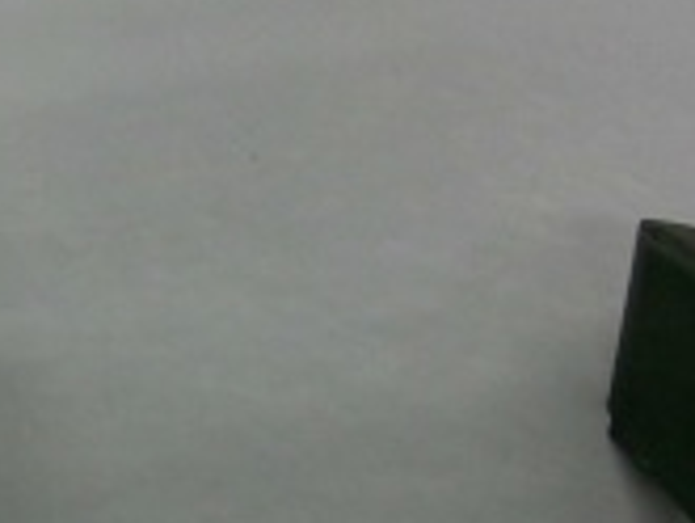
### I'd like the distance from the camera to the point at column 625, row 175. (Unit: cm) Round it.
12 centimeters

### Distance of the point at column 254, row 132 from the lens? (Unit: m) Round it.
0.12 meters

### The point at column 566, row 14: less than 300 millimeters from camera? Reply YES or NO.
YES

